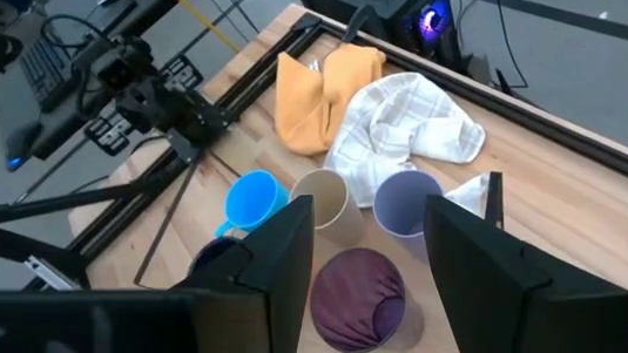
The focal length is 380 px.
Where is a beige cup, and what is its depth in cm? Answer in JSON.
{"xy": [339, 222], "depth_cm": 45.5}
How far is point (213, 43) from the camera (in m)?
2.759
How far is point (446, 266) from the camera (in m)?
0.091
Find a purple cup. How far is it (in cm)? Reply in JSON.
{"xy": [366, 313], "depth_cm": 35.7}
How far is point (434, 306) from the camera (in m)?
0.463
